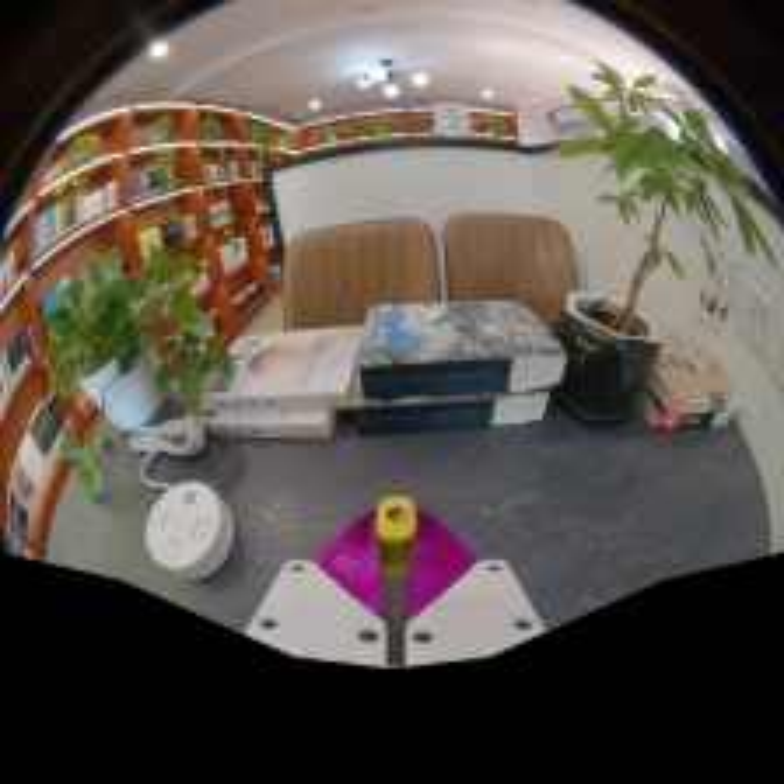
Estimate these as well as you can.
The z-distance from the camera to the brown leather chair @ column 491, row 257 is 31 in.
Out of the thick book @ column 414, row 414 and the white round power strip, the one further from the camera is the thick book.
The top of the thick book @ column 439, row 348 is 3 in above the table.
